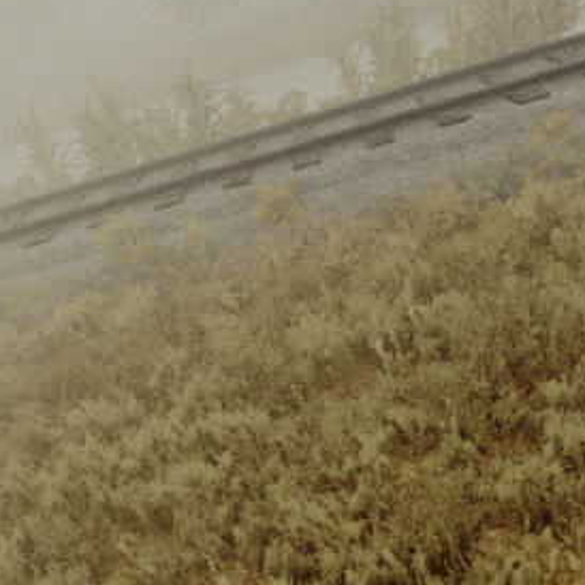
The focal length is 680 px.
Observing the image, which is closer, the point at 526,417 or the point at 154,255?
the point at 526,417

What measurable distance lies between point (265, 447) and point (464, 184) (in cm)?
420

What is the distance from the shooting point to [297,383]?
18.2 ft

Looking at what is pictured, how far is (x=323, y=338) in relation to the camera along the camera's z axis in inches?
225

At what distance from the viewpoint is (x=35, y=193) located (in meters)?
14.1

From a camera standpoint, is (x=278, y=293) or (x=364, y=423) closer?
(x=364, y=423)

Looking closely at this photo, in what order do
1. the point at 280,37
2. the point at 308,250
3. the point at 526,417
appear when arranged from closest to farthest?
the point at 526,417
the point at 308,250
the point at 280,37

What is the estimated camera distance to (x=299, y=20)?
28761 millimetres

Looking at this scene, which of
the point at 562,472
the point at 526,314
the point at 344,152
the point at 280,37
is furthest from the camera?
the point at 280,37

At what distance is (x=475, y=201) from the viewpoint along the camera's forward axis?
7.68 m

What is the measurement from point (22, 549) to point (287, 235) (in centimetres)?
444

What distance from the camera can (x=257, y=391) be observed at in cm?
567

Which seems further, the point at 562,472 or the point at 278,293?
the point at 278,293

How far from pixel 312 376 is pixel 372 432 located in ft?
3.09

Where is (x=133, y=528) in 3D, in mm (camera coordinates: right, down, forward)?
(-1173, 1752, 4877)

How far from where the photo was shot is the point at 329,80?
63.8ft

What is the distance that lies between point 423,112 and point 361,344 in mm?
4702

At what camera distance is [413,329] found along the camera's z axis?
19.0 feet

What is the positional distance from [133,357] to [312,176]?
367 centimetres

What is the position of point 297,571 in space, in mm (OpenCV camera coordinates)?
(33, 1669, 3915)

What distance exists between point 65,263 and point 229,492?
5.48 m

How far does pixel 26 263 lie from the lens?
940cm

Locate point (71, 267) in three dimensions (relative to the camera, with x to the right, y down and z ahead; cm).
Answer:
(-286, -28, 891)
